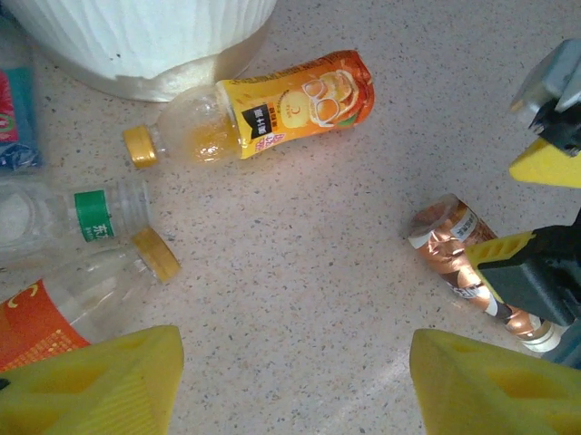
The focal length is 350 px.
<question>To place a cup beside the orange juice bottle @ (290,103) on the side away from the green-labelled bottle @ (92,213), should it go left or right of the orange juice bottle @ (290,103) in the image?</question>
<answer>right</answer>
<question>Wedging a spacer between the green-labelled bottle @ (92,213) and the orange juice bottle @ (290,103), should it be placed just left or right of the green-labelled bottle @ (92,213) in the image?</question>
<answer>right</answer>
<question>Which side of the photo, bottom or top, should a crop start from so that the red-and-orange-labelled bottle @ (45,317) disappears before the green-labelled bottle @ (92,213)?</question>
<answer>bottom</answer>
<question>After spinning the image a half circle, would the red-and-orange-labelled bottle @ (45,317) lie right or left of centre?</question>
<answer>right</answer>
